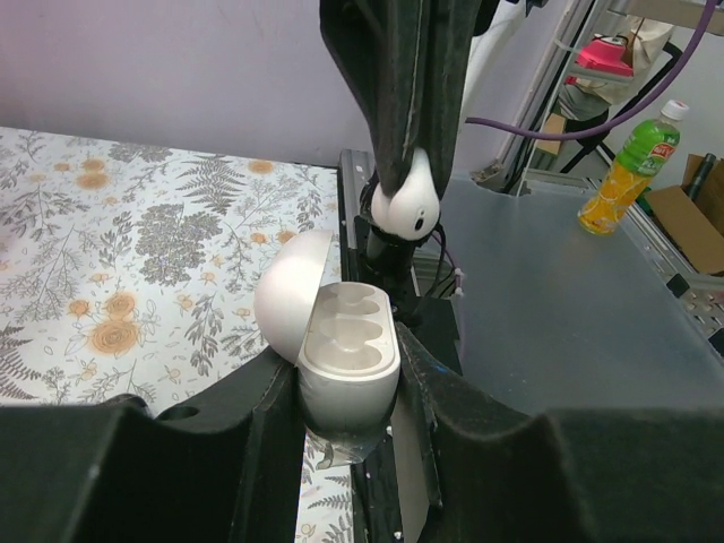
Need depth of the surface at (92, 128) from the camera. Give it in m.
0.716 m
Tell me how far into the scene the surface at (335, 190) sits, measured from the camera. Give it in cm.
70.1 cm
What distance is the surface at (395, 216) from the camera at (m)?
0.111 m
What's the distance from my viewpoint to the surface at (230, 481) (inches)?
2.2 in
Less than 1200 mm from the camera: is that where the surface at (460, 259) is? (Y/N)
Y
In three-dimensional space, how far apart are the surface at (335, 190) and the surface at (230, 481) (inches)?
26.2 in
